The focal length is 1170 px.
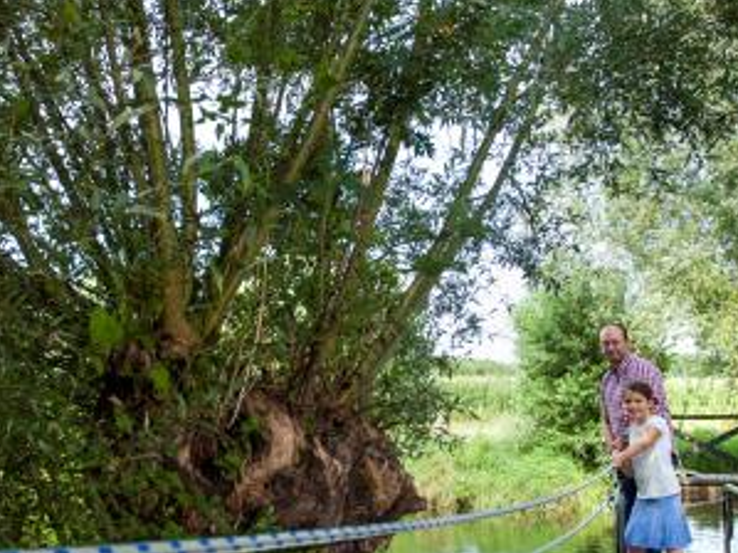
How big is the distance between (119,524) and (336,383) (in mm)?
1559

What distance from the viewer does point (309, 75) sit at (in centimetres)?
493

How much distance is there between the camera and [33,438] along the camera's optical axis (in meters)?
3.64

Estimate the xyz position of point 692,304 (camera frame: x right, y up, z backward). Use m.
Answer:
(6.08, -0.56, -22.46)

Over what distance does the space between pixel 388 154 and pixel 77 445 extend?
2.16 meters

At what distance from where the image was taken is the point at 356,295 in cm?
508

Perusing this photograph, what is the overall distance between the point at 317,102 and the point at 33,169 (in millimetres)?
1319

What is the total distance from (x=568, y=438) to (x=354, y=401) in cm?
2163

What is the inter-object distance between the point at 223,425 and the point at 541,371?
2359 centimetres

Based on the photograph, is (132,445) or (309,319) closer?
(132,445)

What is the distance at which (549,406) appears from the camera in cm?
2701

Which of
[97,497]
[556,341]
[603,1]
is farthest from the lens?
[556,341]

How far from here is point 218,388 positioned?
437 centimetres

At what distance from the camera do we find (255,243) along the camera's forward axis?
426 cm

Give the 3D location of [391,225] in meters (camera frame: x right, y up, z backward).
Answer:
(0.10, 0.24, -5.68)

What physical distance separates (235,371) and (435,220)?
75.3 inches

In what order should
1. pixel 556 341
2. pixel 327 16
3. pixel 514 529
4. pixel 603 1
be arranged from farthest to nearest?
pixel 556 341 → pixel 514 529 → pixel 603 1 → pixel 327 16

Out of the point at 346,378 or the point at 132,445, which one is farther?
the point at 346,378

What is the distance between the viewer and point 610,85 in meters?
6.92

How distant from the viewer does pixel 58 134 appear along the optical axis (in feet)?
12.9

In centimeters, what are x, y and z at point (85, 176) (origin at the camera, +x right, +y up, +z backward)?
(-96, 34, -394)

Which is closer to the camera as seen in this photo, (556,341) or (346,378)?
(346,378)

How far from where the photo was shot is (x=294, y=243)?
4.72m
